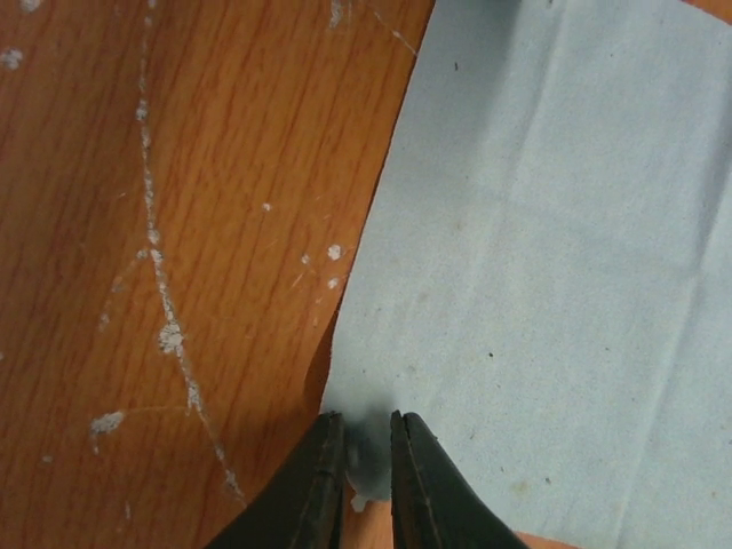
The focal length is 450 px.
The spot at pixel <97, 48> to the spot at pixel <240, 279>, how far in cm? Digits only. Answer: 5.4
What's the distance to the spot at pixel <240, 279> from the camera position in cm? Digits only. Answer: 9.4
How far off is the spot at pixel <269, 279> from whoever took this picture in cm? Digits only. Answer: 9.5
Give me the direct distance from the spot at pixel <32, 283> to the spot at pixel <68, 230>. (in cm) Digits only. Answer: 1.2
